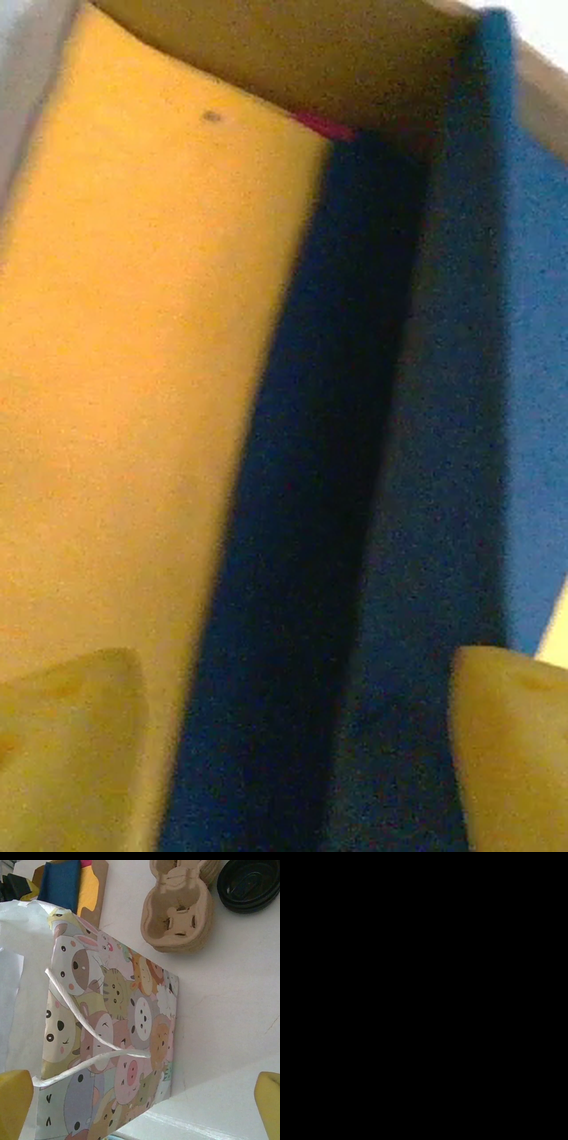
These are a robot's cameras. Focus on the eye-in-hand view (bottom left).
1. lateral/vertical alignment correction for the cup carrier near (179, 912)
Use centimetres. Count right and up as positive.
6.0, 3.1
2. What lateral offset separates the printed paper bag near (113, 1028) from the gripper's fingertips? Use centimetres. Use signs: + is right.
-2.9
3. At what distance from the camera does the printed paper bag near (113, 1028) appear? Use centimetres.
21.8
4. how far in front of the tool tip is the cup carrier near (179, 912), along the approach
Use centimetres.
33.7
